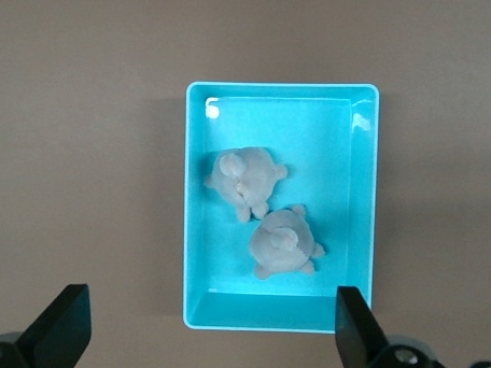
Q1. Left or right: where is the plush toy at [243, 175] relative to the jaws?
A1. Right.

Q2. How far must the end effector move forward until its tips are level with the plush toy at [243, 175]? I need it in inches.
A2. About 15.5 inches.

